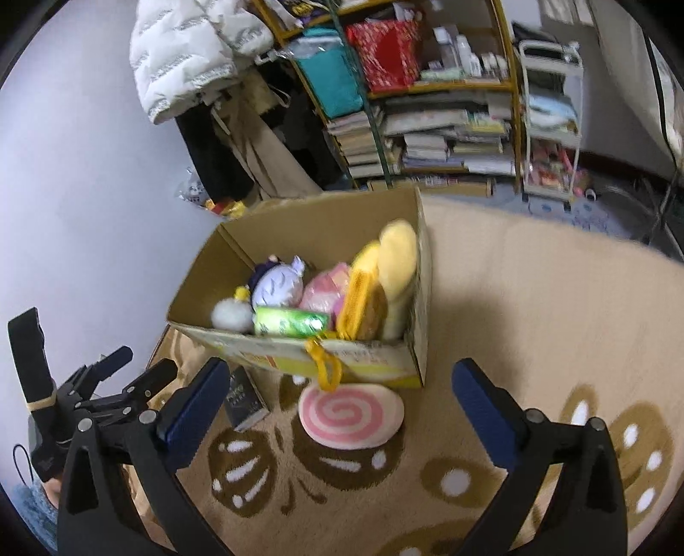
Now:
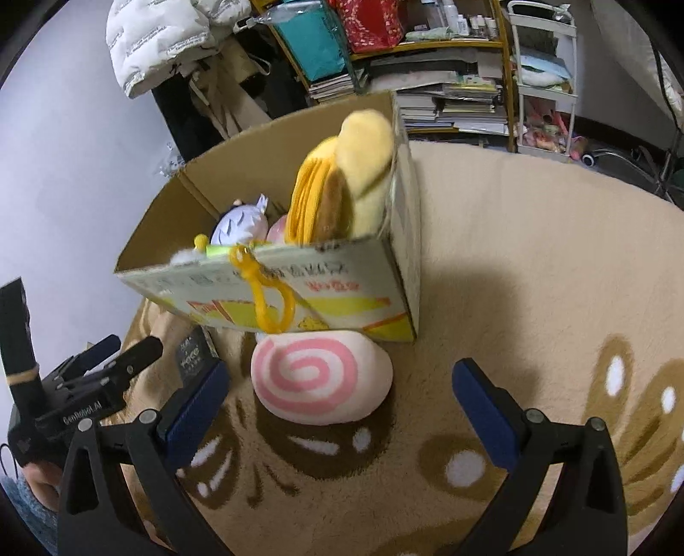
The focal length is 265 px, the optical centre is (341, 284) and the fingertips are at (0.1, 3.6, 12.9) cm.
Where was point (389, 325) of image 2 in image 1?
[404, 379]
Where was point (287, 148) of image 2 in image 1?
[322, 222]
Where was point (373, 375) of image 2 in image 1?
[392, 416]
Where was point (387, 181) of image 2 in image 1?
[411, 288]
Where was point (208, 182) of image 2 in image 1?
[246, 238]
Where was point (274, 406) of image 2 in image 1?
[318, 436]
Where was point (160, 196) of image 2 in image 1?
[204, 250]
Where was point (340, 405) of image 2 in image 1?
[368, 436]
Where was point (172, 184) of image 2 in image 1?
[213, 238]
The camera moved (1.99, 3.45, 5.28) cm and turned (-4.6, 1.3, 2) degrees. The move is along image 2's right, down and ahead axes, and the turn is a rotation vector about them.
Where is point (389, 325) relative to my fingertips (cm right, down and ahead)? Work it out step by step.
Match in image 1: (404, 379)
Lens distortion: too large to triangulate
Estimated depth: about 14.9 cm
Right of the camera = (x - centre x) * depth / focal length = (389 - 341) * 14.9 / 265 = 2.7 cm
Down from the camera = (y - centre y) * depth / focal length = (325 - 284) * 14.9 / 265 = 2.3 cm
Offset = (right, down, depth) - fingertips = (2.7, 2.3, 14.9) - (0.1, 3.6, 12.9) = (2.6, -1.3, 2.0) cm
Between the fingers? no
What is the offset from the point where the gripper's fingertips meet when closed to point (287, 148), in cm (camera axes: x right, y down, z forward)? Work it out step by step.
Match in image 1: (322, 222)
Lens distortion: too large to triangulate
Estimated depth: about 20.6 cm
Right of the camera: about -4.7 cm
Down from the camera: about -11.9 cm
Offset = (right, down, depth) - fingertips = (-4.7, -11.9, 20.6) - (0.1, 3.6, 12.9) = (-4.8, -15.5, 7.7) cm
Between the fingers? no
